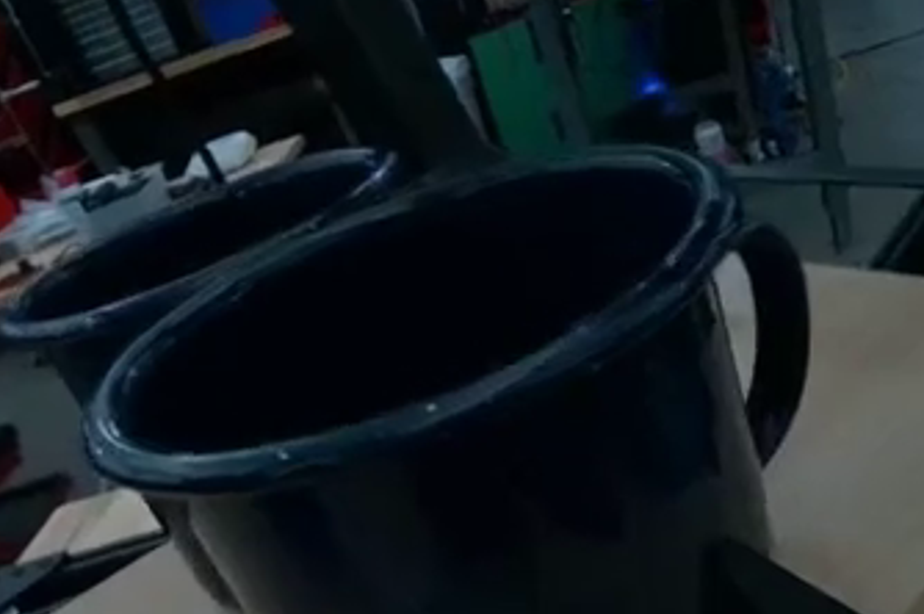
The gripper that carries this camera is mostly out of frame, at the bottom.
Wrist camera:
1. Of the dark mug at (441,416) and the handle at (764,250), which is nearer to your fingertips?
The dark mug
